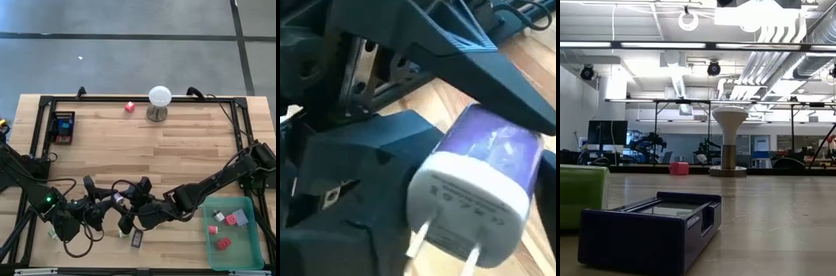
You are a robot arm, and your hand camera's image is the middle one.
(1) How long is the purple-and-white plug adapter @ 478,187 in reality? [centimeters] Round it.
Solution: 4 centimeters.
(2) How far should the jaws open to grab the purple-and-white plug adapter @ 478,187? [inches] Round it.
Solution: 1 inch.
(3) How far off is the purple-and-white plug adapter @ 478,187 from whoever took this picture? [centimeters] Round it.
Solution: 8 centimeters.
